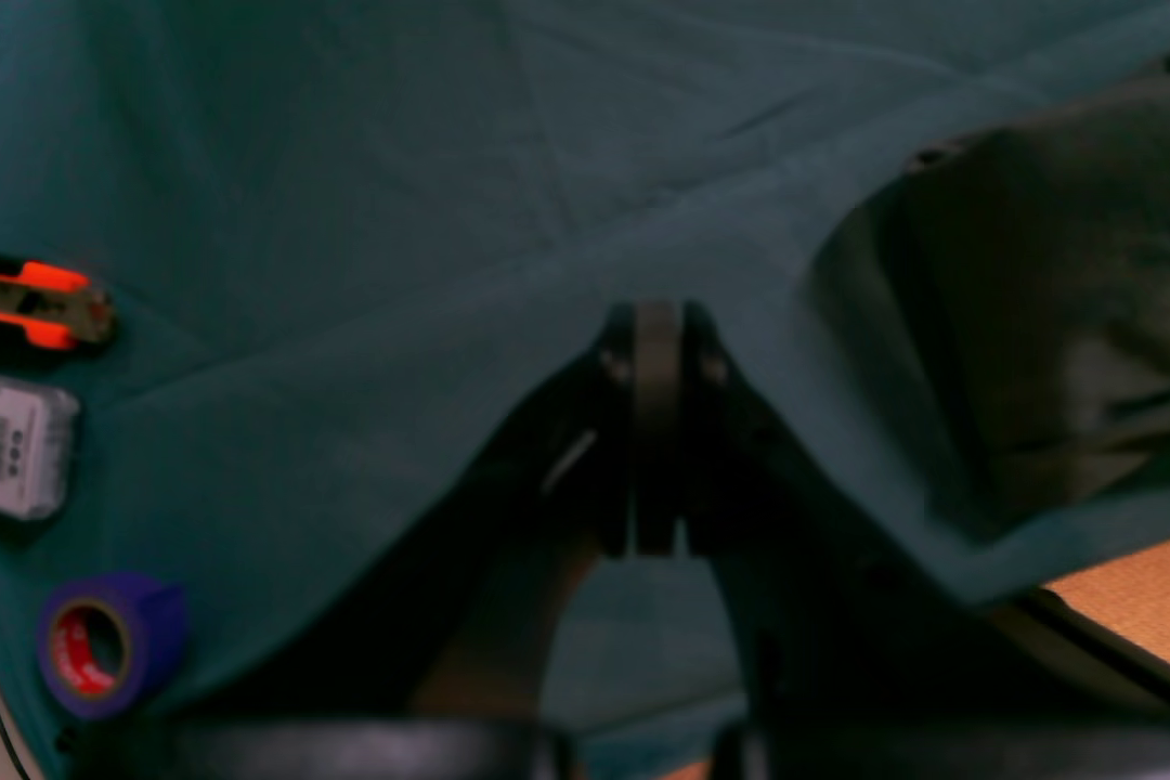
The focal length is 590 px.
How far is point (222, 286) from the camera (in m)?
0.217
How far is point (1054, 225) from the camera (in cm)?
16.4
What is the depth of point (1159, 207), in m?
0.158
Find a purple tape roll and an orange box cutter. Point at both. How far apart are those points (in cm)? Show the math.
Purple tape roll: pixel (114, 624), depth ≈ 22.0 cm
Orange box cutter: pixel (23, 294), depth ≈ 21.5 cm
Gap across the image ≈ 12.8 cm
Depth gap = 22.0 − 21.5 = 0.5 cm
Total distance = √(gap across the image² + depth gap²) = √(12.8² + 0.5²) = 12.8 cm
